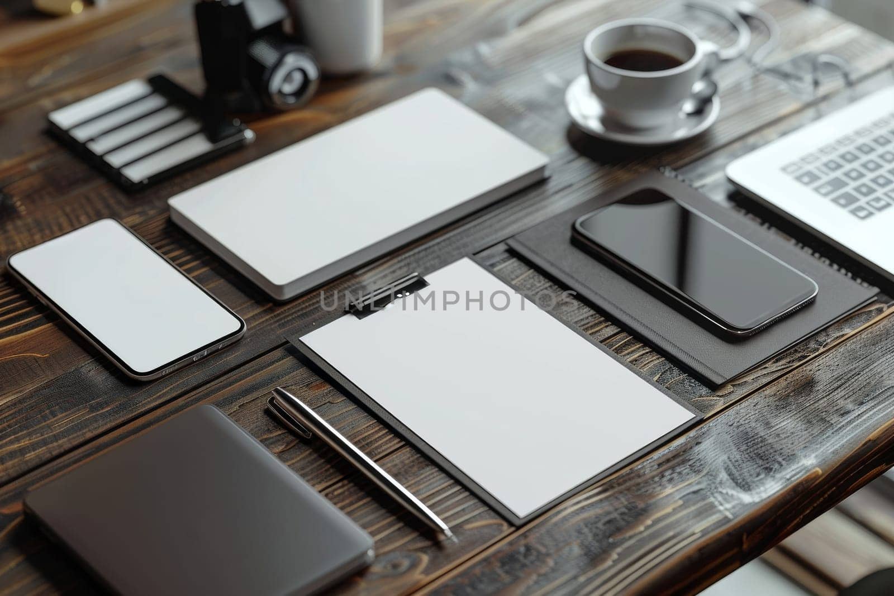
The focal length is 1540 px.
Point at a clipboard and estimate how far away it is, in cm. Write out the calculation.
Pixel: (500, 394)
Edges: (322, 326), (651, 448)
Size in the image = sqrt((651 - 322)**2 + (448 - 326)**2) = 351 px
True size ~ 19.9 cm
Depth = focal length * true size / size in the image = 1540 * 19.9 / 351 = 87.3 cm
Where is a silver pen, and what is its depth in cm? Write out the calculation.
Pixel: (350, 453)
Edges: (272, 394), (451, 533)
Size in the image = sqrt((451 - 272)**2 + (533 - 394)**2) = 227 px
True size ~ 12.3 cm
Depth = focal length * true size / size in the image = 1540 * 12.3 / 227 = 83.4 cm
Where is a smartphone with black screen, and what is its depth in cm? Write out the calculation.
Pixel: (695, 263)
Edges: (584, 215), (802, 306)
Size in the image = sqrt((802 - 584)**2 + (306 - 215)**2) = 236 px
True size ~ 14.5 cm
Depth = focal length * true size / size in the image = 1540 * 14.5 / 236 = 94.6 cm
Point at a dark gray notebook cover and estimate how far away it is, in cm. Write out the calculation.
Pixel: (669, 320)
Edges: (508, 242), (859, 306)
Size in the image = sqrt((859 - 508)**2 + (306 - 242)**2) = 357 px
True size ~ 21.5 cm
Depth = focal length * true size / size in the image = 1540 * 21.5 / 357 = 92.7 cm
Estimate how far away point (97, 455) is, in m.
0.838
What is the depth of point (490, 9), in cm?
124.0
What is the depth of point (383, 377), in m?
0.880
